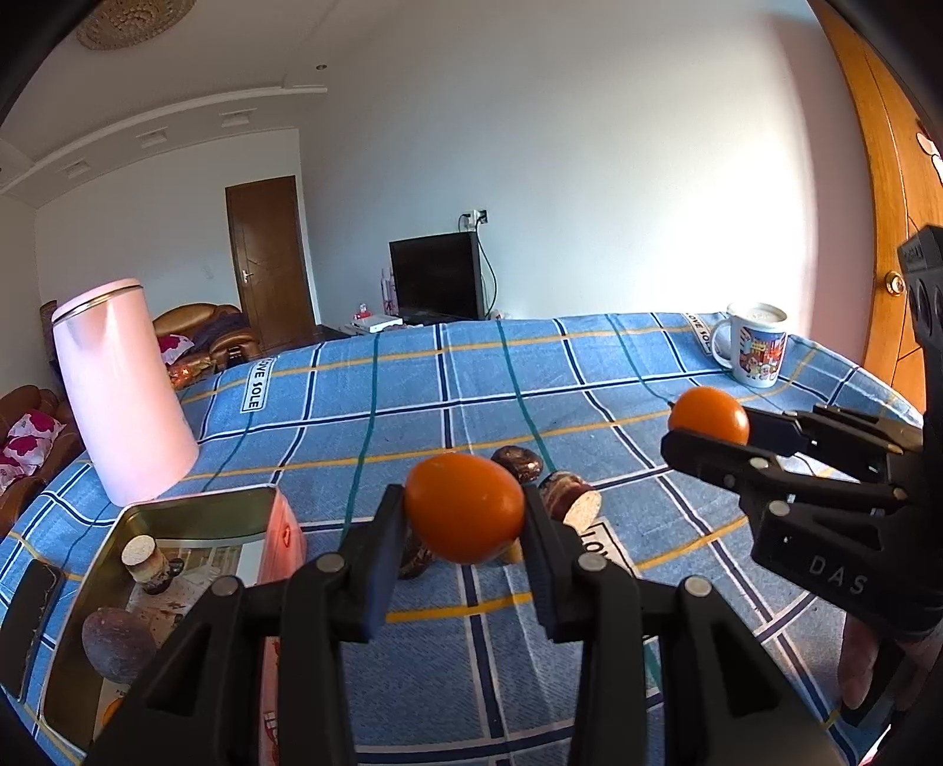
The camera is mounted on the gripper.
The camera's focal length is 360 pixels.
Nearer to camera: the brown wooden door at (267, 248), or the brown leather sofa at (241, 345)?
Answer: the brown leather sofa
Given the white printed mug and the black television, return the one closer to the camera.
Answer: the white printed mug
